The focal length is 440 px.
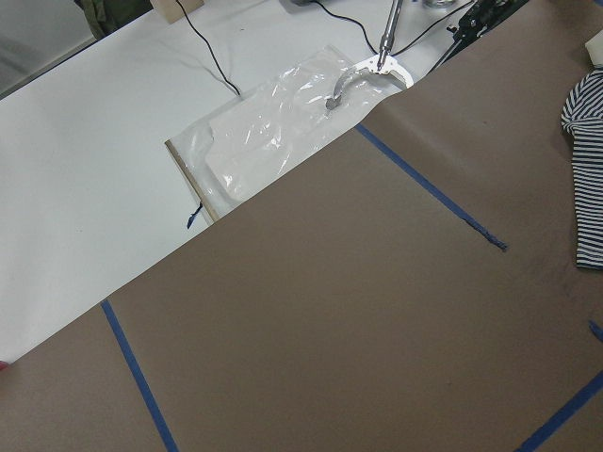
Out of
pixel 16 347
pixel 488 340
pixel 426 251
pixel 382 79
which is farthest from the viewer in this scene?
pixel 382 79

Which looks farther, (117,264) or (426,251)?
(117,264)

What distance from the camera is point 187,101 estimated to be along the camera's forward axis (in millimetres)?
846

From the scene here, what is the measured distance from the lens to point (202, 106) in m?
0.83

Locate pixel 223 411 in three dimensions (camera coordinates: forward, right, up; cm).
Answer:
(45.6, -8.1, -19.0)

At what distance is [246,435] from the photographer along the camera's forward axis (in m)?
0.44

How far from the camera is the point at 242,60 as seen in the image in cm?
87.6

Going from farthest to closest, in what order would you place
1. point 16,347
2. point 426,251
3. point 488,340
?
1. point 16,347
2. point 426,251
3. point 488,340

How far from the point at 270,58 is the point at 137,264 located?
0.47 meters

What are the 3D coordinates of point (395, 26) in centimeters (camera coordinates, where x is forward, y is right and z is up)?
(80.1, 17.0, 36.9)

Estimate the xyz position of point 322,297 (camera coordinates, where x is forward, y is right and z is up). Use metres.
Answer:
(0.495, 0.023, -0.077)

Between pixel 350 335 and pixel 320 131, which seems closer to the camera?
pixel 350 335

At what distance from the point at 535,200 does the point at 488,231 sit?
6.8 centimetres

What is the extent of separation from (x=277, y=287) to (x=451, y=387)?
21.2 cm

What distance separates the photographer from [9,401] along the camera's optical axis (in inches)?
19.85

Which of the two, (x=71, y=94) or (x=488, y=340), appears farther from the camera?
(x=71, y=94)

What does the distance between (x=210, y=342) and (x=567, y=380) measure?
36.3 cm

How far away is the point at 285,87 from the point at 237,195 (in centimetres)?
24.5

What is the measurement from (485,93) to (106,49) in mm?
816

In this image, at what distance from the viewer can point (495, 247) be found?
0.48m

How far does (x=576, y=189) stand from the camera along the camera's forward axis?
49.8 centimetres

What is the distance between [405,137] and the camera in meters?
0.58

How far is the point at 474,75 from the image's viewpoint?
0.61m
